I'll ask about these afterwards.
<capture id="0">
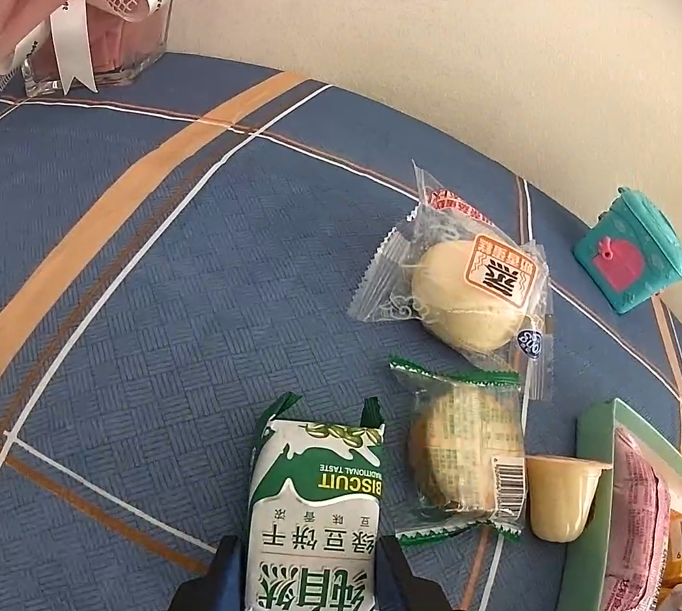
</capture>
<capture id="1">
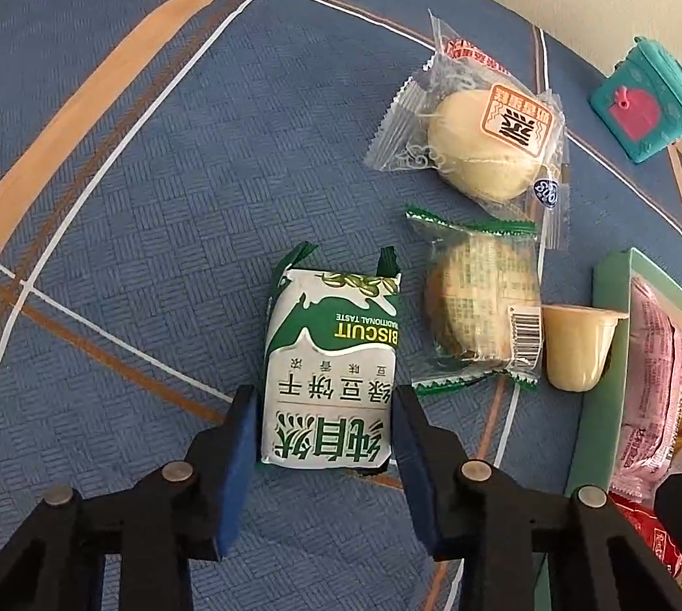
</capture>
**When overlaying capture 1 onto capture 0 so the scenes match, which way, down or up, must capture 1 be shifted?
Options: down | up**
down

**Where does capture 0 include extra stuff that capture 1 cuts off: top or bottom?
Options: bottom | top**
top

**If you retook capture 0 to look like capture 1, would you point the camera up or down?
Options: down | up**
down

